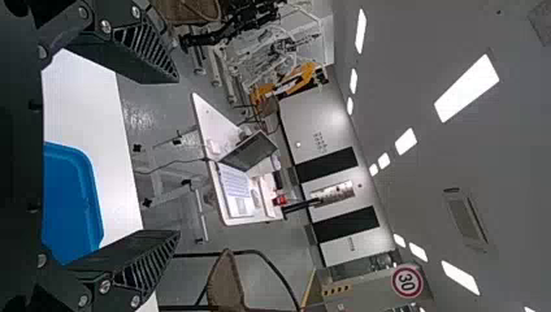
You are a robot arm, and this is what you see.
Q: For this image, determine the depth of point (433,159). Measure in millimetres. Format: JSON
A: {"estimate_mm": 4229}
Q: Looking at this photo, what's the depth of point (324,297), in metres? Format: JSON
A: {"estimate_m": 7.286}
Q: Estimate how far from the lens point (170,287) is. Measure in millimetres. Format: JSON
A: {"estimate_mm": 1750}
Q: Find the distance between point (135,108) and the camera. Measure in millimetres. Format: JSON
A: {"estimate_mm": 2042}
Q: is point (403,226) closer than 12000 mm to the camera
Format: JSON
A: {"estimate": true}
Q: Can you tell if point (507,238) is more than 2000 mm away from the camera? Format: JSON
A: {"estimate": true}
